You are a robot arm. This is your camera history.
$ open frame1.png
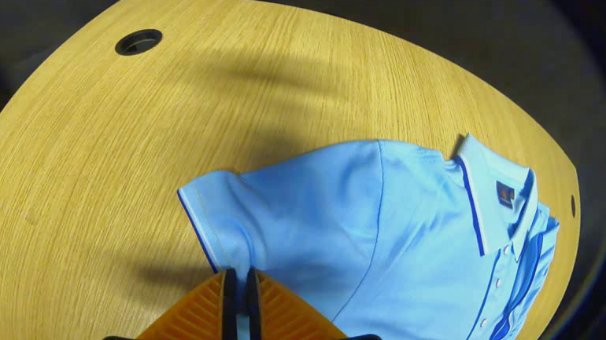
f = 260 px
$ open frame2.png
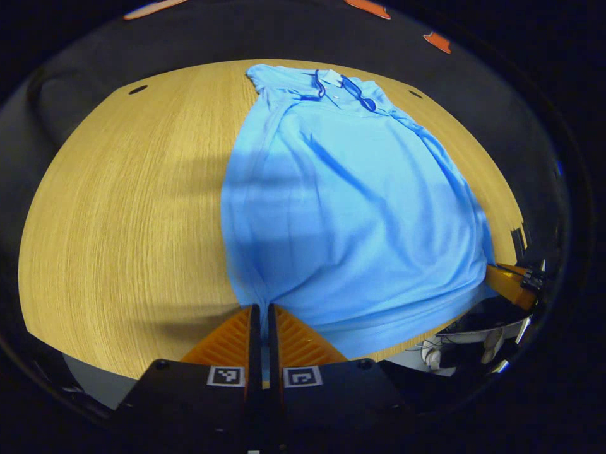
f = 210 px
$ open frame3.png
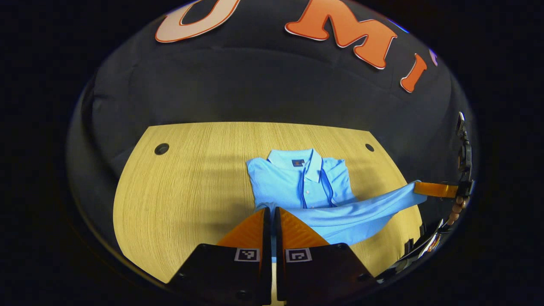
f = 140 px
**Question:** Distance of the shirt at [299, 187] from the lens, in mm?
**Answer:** 332

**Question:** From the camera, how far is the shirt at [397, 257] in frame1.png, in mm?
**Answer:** 157

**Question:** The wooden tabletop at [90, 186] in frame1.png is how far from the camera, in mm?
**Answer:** 127

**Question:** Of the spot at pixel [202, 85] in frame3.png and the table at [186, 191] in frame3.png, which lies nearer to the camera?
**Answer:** table at [186, 191] in frame3.png

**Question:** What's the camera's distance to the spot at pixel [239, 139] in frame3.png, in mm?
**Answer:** 449

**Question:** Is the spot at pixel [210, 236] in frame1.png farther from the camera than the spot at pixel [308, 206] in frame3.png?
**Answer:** nope

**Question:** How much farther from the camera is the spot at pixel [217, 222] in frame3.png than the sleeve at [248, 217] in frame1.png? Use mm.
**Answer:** 94

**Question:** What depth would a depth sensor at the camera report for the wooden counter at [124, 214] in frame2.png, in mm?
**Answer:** 141

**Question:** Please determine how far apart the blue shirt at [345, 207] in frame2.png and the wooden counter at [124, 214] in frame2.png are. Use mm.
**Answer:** 217

